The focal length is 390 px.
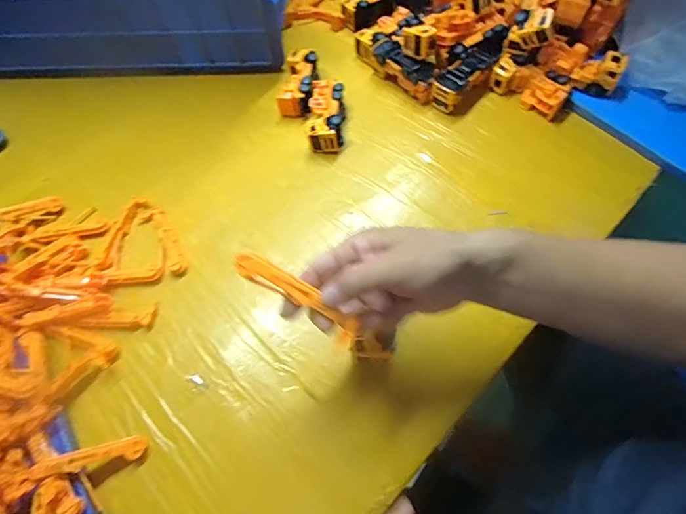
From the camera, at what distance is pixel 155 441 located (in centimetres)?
37.0

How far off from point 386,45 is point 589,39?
11.46 inches

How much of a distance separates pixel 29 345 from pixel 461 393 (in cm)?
43.2

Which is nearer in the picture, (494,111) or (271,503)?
(271,503)

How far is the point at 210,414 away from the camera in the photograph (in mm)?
380

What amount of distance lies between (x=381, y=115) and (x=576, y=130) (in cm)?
26.1

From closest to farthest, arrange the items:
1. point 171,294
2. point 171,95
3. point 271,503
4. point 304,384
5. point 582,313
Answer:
point 582,313, point 271,503, point 304,384, point 171,294, point 171,95

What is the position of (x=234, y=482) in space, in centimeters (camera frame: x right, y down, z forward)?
(-9.6, 20.1, 35.0)

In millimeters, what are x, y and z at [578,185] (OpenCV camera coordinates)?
(298, -90, 499)

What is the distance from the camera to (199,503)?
34.6cm

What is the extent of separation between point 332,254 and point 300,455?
19.5cm

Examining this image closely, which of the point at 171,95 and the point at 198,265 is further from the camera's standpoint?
the point at 171,95

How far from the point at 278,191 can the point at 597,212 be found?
1.301 feet

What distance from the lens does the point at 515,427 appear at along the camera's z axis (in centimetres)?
43.5

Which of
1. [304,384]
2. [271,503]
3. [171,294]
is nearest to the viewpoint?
[271,503]

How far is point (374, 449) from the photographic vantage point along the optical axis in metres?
0.365

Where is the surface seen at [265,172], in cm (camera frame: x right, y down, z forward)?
(-10.1, -11.0, 51.4)

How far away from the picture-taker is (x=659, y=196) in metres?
0.721

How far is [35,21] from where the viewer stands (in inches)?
21.32

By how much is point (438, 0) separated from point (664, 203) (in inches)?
21.70

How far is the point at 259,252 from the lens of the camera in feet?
1.495

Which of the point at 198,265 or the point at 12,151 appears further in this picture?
the point at 12,151

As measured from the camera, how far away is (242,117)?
0.585 m
